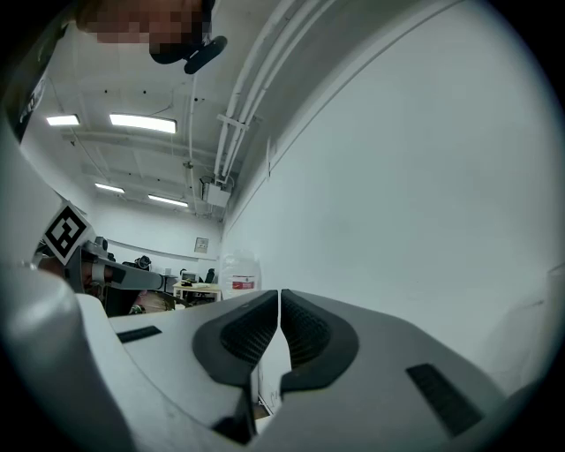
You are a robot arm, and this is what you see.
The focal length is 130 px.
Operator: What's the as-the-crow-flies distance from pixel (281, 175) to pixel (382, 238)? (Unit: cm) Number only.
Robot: 91.1
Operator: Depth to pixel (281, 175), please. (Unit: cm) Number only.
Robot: 107.1
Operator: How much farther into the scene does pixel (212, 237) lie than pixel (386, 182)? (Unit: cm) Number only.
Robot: 487.8
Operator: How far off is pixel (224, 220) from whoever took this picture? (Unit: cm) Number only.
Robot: 486.2
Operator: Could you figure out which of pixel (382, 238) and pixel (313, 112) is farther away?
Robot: pixel (313, 112)
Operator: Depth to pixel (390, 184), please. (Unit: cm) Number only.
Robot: 32.7
